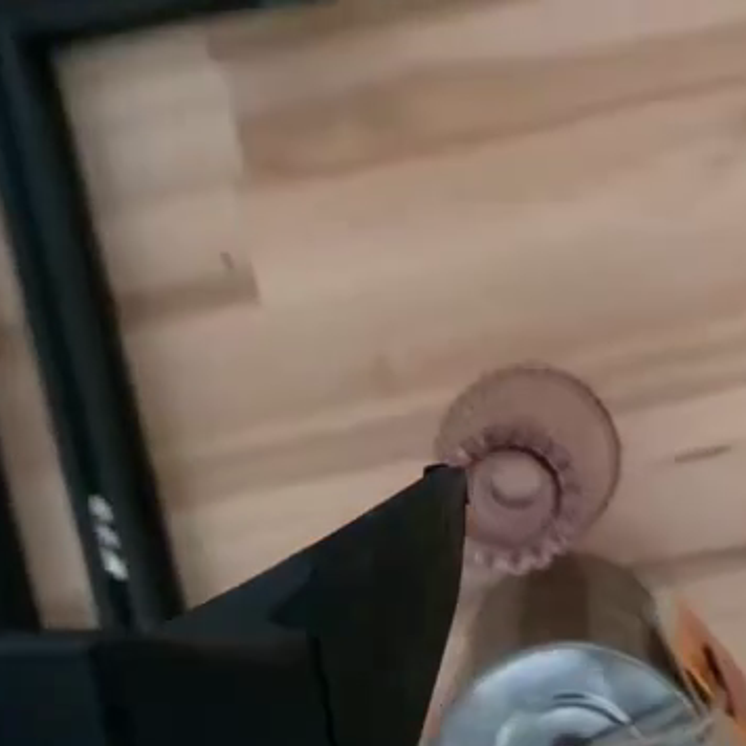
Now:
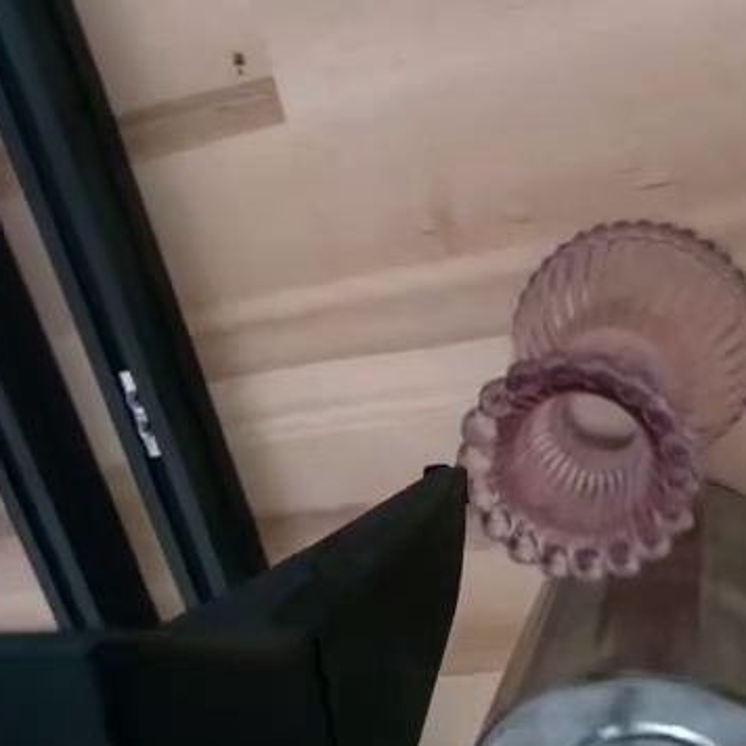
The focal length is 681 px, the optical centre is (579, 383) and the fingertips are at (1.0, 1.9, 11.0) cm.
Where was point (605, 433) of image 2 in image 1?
[515, 496]
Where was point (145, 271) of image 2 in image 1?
[125, 417]
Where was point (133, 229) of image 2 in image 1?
[118, 384]
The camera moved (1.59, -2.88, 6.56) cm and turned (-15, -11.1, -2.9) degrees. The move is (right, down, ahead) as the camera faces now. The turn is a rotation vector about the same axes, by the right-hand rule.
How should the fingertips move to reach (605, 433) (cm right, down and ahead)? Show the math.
Same point in image 1: (515, 496)
Lens distortion: small
Corrected for the turn = (515, 496) rotated by (15, 11.1, 2.9) degrees = (647, 316)
Parallax in y = 316 - 433 = -117 px
Pixels from centre = 316 - 383 = -67 px
Depth = (focal length × move down - pixels from centre × move ahead) / parallax = (681 × (-2.88) - (-67) × 6.56) / (-117) = (-1961.28 - (-439.52)) / (-117) = -1521.76 / (-117) = 13.0 cm
Right of the camera = (x - centre x) × depth / focal length = (605 - 579) × 13.0 / 681 = 0.5 cm
Down from the camera = (y - centre y) × depth / focal length = (433 - 383) × 13.0 / 681 = 1.0 cm
From the fingertips = (right, down, depth) - fingertips = (0.5, 1.0, 13.0) - (1.0, 1.9, 11.0) = (-0.5, -0.9, 2.0) cm
Between the fingers? no
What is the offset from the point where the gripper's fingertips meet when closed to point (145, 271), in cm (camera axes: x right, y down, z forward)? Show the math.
Same point in image 1: (125, 417)
Lens distortion: small
Corrected for the turn = (125, 417) rotated by (15, 11.1, 2.9) degrees = (291, 223)
Parallax in x = 291 - 145 = 146 px
Pixels from centre = 291 - 579 = -288 px
Depth = (focal length × move right - pixels from centre × move ahead) / parallax = (681 × 1.59 - (-288) × 6.56) / 146 = (1082.79 - (-1889.28)) / 146 = 2972.07 / 146 = 20.4 cm
Right of the camera ≈ -13.2 cm
Down from the camera ≈ -3.4 cm
From the fingertips = (right, down, depth) - fingertips = (-13.2, -3.4, 20.4) - (1.0, 1.9, 11.0) = (-14.2, -5.3, 9.4) cm
Between the fingers? no
